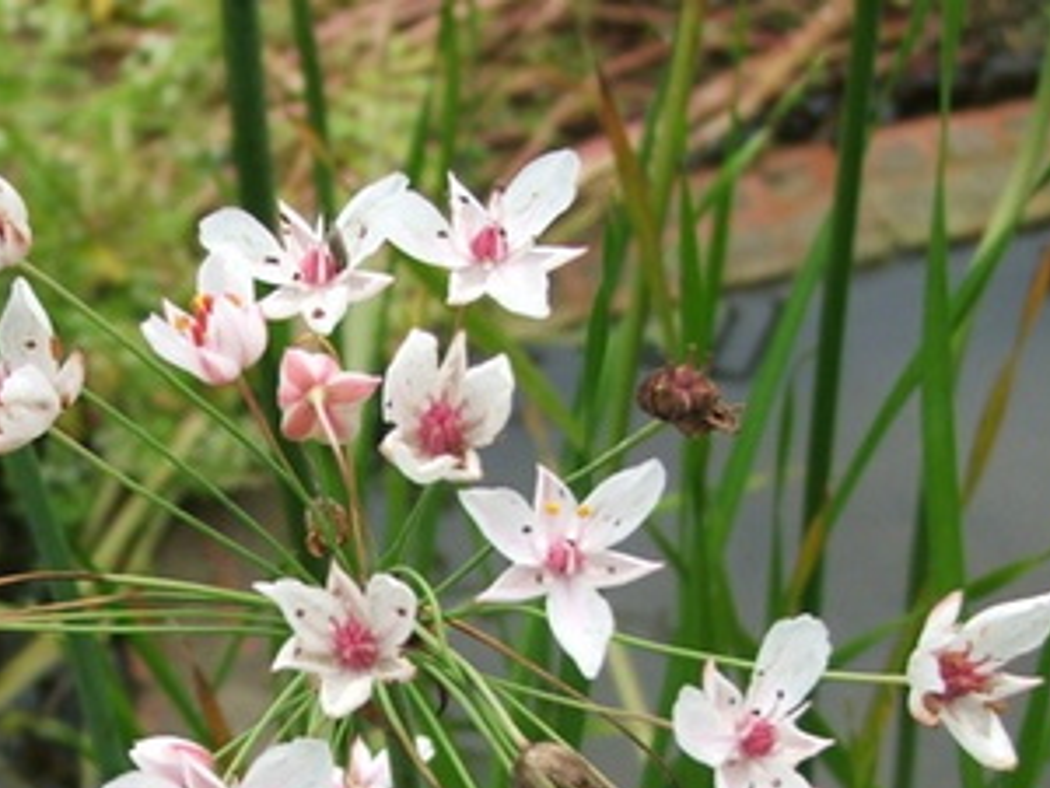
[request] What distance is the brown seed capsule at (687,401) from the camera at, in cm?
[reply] Approx. 43.3 centimetres
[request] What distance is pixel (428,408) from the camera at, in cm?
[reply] Approx. 43.2 centimetres
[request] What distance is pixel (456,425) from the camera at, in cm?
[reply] Approx. 43.2 centimetres
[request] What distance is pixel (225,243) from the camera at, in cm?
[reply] Approx. 44.9 centimetres
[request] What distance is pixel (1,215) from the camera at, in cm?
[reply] Approx. 45.1 centimetres
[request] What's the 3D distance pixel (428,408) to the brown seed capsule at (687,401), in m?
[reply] Approx. 0.030 metres
